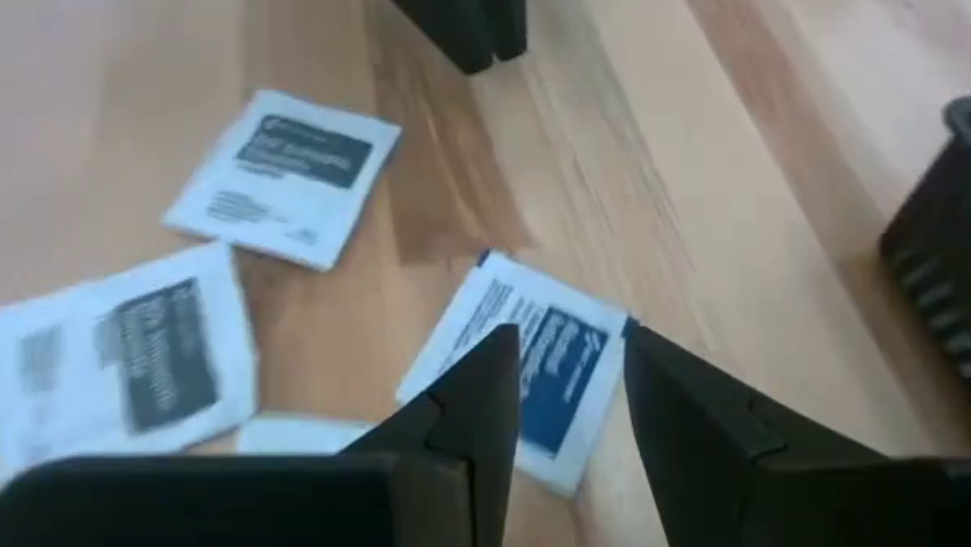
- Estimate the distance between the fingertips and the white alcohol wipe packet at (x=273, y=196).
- About 11.0 centimetres.
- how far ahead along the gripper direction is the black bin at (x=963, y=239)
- About 3.2 centimetres.
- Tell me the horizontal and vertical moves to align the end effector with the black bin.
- Right by 10.1 centimetres, up by 1.2 centimetres.
